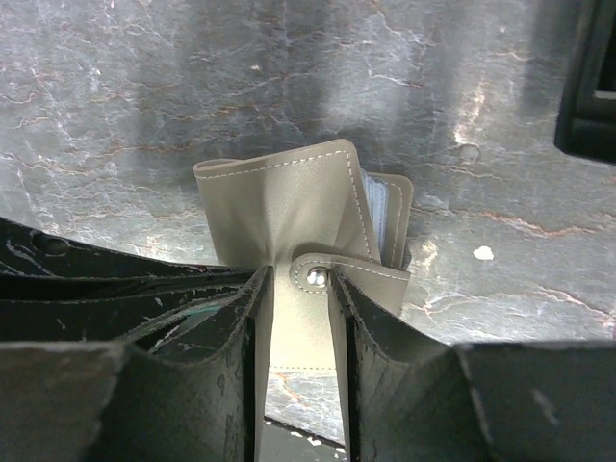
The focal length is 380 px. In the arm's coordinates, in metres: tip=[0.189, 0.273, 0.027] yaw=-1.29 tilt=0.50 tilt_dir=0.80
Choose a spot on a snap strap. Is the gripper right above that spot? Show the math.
Snap strap: pixel (313, 277)
Going straight down, the gripper lands at: (301, 276)
Gap right in the picture ≈ 0.005 m
Gap up in the picture ≈ 0.000 m
Picture right, in the arm's axes = (cos(yaw), sin(yaw)) = (cos(-1.29), sin(-1.29)) = (0.277, -0.961)
Picture up, in the arm's axes = (-sin(yaw), cos(yaw)) = (0.961, 0.277)
Move = gap right × picture right + gap up × picture up = 0.005 × (0.277, -0.961) + 0.000 × (0.961, 0.277) = (0.001, -0.005) m
Goal = tip + move = (0.189, 0.273) + (0.001, -0.005) = (0.190, 0.268) m
Distance to move = √(0.001² + (-0.005)²) = 0.005 m
Lined up (within 0.02 m)? 0.005 < 0.02, so yes
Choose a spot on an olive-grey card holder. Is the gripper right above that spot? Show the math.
Olive-grey card holder: pixel (279, 207)
Going straight down, the gripper lands at: (301, 276)
Gap right in the picture ≈ -0.007 m
Gap up in the picture ≈ 0.028 m
Picture right, in the arm's axes = (cos(yaw), sin(yaw)) = (cos(-1.29), sin(-1.29)) = (0.277, -0.961)
Picture up, in the arm's axes = (-sin(yaw), cos(yaw)) = (0.961, 0.277)
Move = gap right × picture right + gap up × picture up = -0.007 × (0.277, -0.961) + 0.028 × (0.961, 0.277) = (0.025, 0.014) m
Goal = tip + move = (0.189, 0.273) + (0.025, 0.014) = (0.214, 0.287) m
Distance to move = √(0.025² + 0.014²) = 0.029 m
Lined up (within 0.02 m)? 0.029 ≥ 0.02, so no
